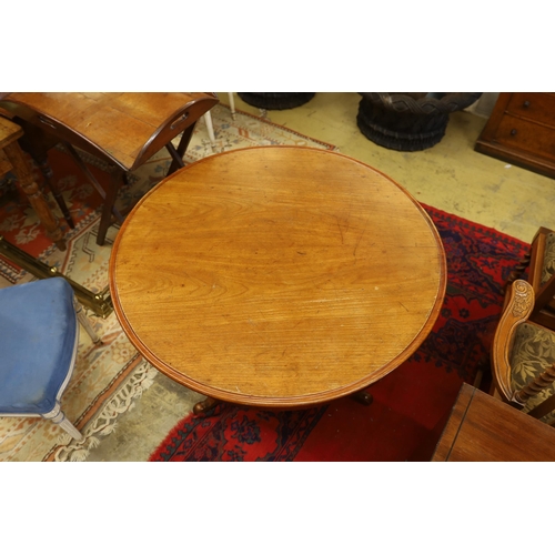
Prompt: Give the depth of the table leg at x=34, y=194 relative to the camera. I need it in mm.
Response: I'd say 2253 mm.

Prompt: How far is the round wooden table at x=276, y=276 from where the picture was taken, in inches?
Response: 65.8 in, roughly.

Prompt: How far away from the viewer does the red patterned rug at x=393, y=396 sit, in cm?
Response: 203.9 cm or so.

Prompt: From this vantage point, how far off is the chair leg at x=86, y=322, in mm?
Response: Depth: 2005 mm.

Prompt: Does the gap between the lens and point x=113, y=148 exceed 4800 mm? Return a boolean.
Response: False

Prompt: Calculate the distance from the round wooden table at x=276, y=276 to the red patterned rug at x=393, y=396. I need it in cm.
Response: ~72.0 cm

